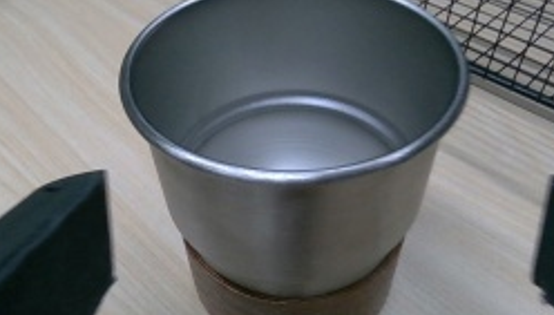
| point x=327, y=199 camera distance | 3.6 inches |
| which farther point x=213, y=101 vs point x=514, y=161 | point x=514, y=161 |
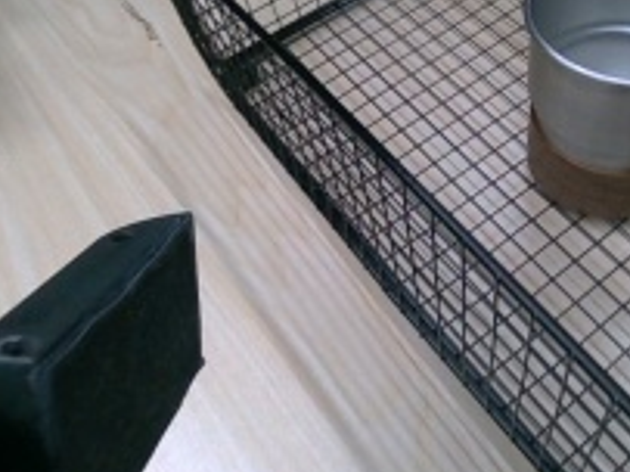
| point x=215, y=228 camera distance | 12.6 inches |
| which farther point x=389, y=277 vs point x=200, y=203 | point x=200, y=203 |
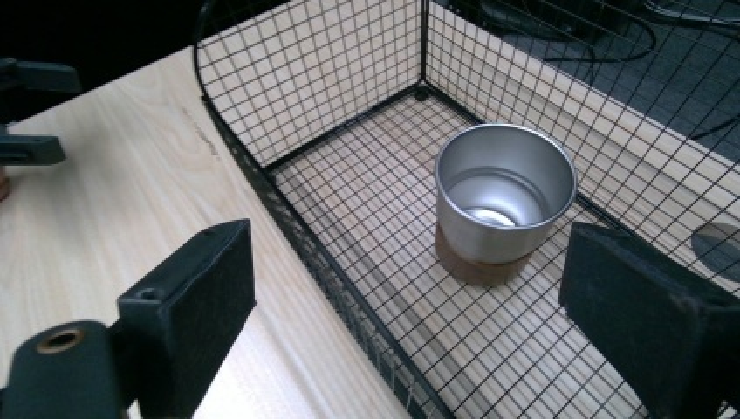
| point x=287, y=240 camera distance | 12.0 inches |
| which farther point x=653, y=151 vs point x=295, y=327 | point x=653, y=151 |
